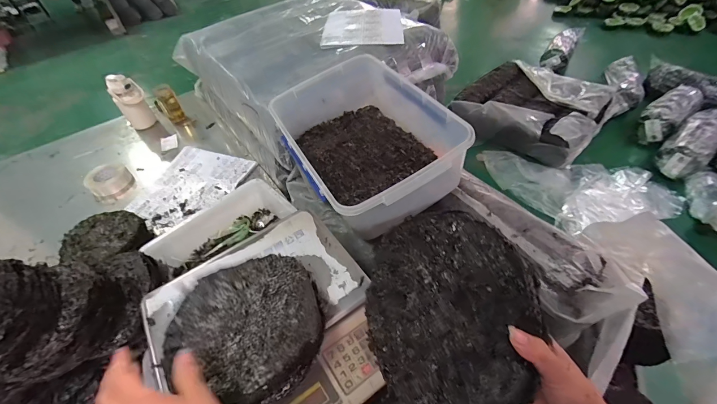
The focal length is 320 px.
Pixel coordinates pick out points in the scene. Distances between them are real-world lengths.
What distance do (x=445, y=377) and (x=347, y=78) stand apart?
0.729m

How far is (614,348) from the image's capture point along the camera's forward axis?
0.527m

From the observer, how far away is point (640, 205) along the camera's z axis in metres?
1.624

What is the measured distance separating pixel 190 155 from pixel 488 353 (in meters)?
1.200

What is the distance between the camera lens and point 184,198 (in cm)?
105.7

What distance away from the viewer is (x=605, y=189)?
5.638ft

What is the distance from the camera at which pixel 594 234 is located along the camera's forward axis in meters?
0.757

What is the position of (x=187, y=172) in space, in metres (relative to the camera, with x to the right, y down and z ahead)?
(-0.610, -0.106, 1.141)

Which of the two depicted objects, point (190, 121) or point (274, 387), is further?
point (190, 121)

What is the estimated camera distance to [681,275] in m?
0.657

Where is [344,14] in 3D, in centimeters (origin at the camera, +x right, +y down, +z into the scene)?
(-5.0, -67.9, 116.2)

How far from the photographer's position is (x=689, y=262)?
0.646 meters

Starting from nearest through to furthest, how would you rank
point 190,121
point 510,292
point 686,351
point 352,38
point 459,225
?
point 510,292, point 459,225, point 686,351, point 352,38, point 190,121

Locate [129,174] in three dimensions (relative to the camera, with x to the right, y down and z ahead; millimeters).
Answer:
(-819, -98, 1142)

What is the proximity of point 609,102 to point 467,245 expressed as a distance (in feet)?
7.551

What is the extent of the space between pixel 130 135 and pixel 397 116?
115.1 cm

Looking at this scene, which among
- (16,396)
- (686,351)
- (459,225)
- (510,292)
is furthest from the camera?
(686,351)

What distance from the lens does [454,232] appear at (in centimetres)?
37.1

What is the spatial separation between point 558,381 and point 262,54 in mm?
1103

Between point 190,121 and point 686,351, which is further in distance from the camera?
point 190,121

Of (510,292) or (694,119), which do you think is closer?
(510,292)

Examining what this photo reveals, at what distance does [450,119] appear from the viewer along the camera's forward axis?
62.2cm

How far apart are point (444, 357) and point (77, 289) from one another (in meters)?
0.666
